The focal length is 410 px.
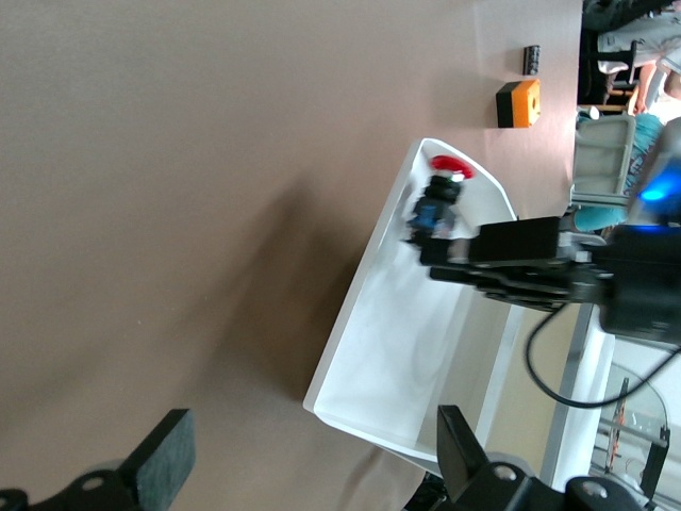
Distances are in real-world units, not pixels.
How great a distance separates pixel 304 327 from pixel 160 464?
389 mm

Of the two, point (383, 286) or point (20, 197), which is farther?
point (383, 286)

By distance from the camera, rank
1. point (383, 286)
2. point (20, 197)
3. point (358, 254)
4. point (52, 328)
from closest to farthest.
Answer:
point (20, 197) → point (52, 328) → point (383, 286) → point (358, 254)

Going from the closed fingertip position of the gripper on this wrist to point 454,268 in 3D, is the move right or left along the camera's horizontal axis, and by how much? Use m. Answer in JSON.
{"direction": "right", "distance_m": 0.105}

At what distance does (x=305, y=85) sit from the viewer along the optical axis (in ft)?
1.464

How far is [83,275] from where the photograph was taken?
12.16 inches

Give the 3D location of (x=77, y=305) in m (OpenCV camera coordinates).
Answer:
(-0.202, 0.034, 0.309)

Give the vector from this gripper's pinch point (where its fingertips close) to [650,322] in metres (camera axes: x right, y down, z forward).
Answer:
(0.210, -0.022, 0.101)

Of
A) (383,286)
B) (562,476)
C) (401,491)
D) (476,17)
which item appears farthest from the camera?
(401,491)

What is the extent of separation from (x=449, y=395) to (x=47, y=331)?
380 millimetres

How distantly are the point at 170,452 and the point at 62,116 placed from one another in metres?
0.262

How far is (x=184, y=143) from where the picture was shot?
353 mm

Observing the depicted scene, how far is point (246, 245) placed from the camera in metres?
0.422

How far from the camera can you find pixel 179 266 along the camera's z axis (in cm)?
36.8

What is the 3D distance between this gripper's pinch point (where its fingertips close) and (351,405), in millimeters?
220

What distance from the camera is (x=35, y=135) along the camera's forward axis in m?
0.273

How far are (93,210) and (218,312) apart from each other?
0.150 m

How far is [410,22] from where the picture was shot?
573 millimetres

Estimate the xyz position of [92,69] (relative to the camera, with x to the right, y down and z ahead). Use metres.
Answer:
(-0.179, -0.136, 0.291)

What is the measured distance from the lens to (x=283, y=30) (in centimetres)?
41.1

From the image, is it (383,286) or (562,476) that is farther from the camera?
(562,476)

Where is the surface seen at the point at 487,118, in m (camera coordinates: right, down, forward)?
(0.291, -0.286, 0.831)

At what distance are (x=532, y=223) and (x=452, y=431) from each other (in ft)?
0.707

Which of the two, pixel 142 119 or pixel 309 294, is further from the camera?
pixel 309 294

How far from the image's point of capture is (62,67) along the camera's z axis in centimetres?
27.8

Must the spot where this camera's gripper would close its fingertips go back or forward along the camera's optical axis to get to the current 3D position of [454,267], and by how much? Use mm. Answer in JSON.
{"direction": "forward", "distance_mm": 180}

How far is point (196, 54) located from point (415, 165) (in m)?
0.211
